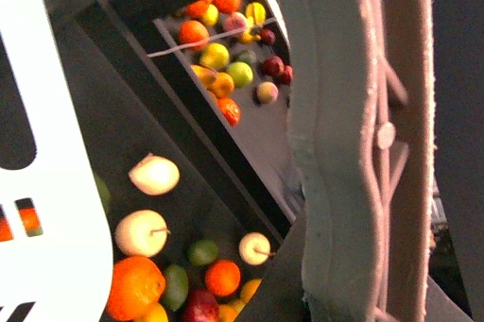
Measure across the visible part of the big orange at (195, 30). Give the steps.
Real size ≈ 6.2 cm
Endpoints: (189, 43), (199, 23)
Apparent size = √((199 − 189)² + (43 − 23)²) = 22 px
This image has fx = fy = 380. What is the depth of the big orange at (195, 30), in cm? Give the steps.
Distance from the camera = focal length × real size / apparent size = 380 × 6.2 / 22 = 107.1 cm
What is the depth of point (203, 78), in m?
0.99
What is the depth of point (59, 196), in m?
0.20
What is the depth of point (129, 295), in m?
0.59
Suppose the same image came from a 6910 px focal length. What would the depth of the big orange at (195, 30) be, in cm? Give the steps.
Distance from the camera = focal length × real size / apparent size = 6910 × 6.2 / 22 = 1947.4 cm
